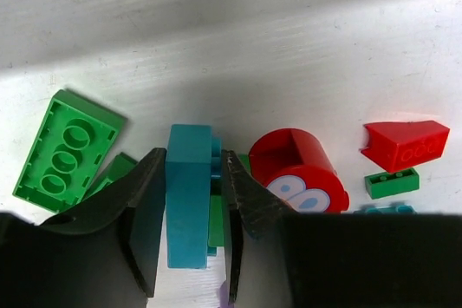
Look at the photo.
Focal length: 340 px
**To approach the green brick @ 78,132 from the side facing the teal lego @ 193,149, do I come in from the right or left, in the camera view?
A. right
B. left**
A

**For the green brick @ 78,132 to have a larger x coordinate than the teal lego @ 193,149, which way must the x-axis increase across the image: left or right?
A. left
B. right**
A

